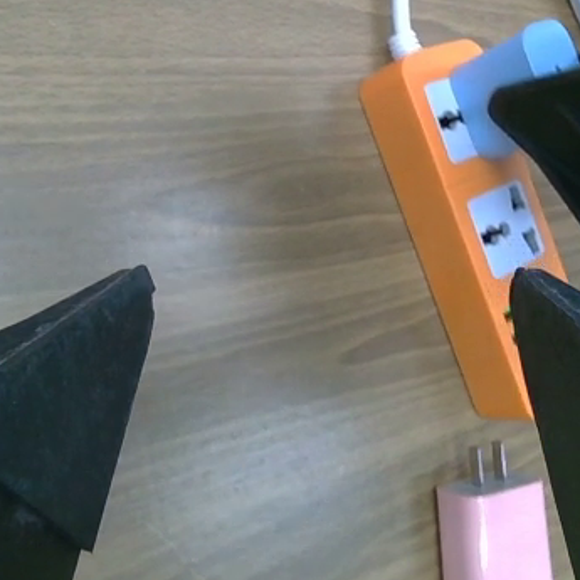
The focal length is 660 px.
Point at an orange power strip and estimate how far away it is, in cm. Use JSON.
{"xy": [432, 241], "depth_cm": 27.1}
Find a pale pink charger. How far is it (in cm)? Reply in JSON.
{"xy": [493, 545], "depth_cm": 24.4}
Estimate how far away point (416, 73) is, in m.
0.260
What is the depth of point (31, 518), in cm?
9.5
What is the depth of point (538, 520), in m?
0.258
